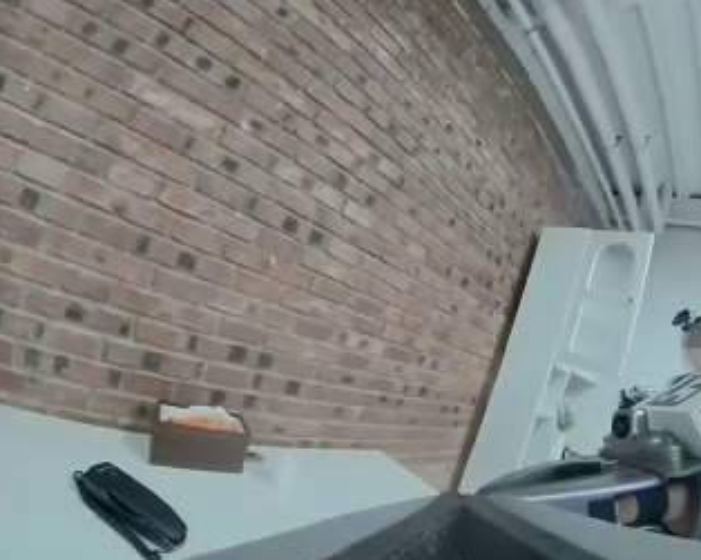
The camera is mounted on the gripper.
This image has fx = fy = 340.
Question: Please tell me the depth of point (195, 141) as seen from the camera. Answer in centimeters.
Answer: Somewhere near 78.2cm.

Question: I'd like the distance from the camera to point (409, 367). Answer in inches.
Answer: Maybe 47.6in.

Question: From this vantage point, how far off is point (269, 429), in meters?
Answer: Its depth is about 0.933m.

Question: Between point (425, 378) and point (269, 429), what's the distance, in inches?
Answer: Approximately 24.6in.

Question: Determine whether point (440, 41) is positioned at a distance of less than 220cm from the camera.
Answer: Yep

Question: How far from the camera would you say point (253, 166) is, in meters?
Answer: About 0.860m.

